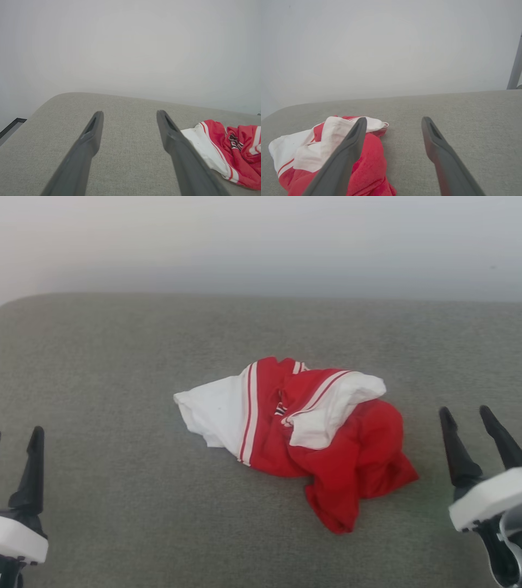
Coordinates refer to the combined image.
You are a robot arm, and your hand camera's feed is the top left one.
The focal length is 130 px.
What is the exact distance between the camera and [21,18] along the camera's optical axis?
0.484m

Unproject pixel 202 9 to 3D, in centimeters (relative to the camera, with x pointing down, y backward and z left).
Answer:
(-32.8, -47.4, -26.7)

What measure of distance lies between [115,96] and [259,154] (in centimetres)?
40.6

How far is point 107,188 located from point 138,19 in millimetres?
525

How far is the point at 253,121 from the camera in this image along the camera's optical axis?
0.444 m

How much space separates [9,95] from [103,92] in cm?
49.9

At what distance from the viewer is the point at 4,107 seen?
0.706 m

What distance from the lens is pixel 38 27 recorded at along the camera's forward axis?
0.503m

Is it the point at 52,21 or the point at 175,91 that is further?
the point at 175,91

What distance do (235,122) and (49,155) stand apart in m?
0.527

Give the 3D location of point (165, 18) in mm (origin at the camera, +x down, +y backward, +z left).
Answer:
(-301, -489, -130)

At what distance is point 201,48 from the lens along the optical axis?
21.54 inches

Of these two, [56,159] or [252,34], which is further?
[252,34]

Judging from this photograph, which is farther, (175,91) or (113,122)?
(175,91)

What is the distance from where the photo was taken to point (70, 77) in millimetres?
616

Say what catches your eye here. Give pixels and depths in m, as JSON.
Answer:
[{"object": "garment", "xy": [245, 152], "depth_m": 0.266}]

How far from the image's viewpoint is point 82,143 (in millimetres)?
77

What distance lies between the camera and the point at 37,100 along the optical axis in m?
0.693
